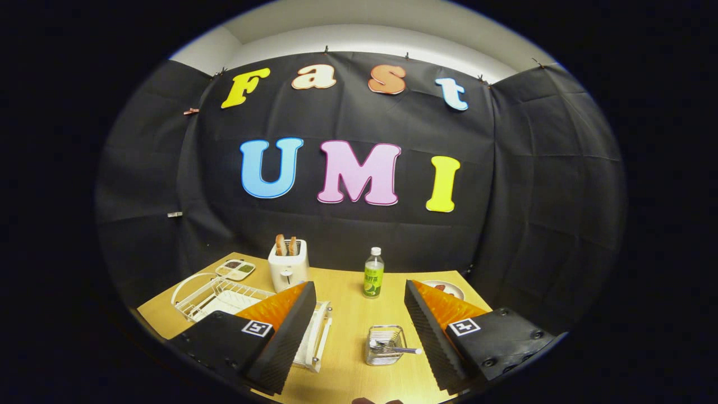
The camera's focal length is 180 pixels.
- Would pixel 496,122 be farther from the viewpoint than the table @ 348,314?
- yes
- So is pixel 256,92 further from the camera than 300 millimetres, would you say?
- yes
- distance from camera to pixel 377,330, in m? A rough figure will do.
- Around 0.39 metres.
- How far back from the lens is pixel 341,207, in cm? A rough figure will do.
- Pixel 341,207 sits about 76 centimetres away.
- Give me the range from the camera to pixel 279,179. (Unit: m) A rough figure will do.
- Approximately 0.72 metres.
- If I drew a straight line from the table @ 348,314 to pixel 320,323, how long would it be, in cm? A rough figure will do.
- It's about 14 centimetres.
